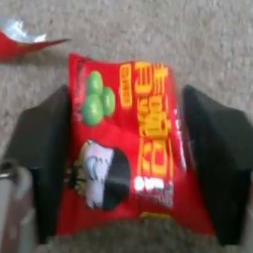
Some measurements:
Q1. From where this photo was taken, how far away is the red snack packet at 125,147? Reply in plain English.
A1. It's about 108 mm away.

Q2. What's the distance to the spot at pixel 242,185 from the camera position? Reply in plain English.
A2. It's about 86 mm away.

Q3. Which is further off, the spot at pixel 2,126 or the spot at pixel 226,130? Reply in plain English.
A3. That's the spot at pixel 2,126.

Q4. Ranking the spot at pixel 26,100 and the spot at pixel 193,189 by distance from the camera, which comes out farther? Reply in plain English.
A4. The spot at pixel 26,100, by depth.

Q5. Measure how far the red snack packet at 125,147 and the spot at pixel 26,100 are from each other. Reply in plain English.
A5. I'd say 54 mm.

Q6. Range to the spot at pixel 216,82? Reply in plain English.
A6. The depth is 142 mm.

